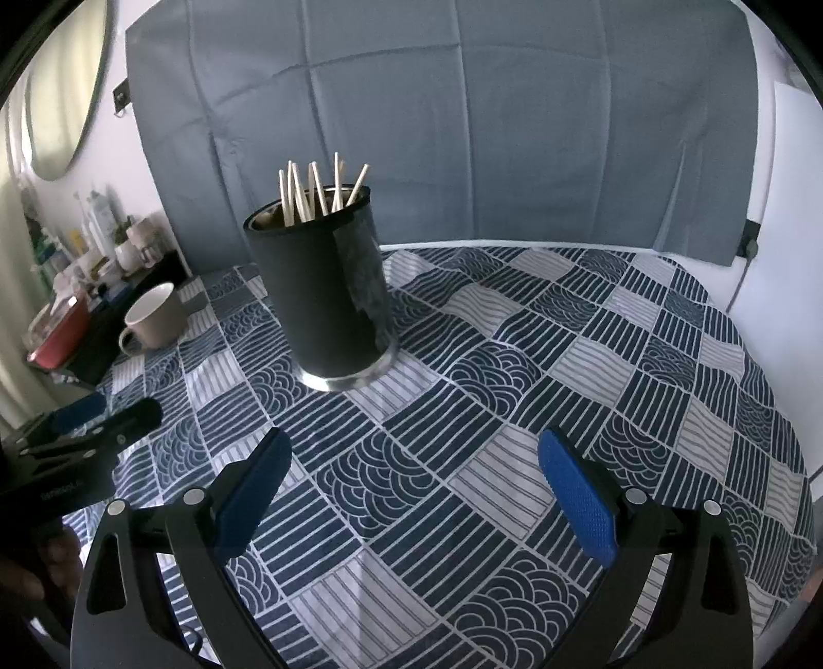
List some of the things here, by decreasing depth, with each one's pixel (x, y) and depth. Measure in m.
1. white mug: [158, 318]; 0.350 m
2. wooden chopstick: [302, 205]; 0.257 m
3. black cylindrical container: [323, 278]; 0.230 m
4. patterned tablecloth: [414, 520]; 0.202 m

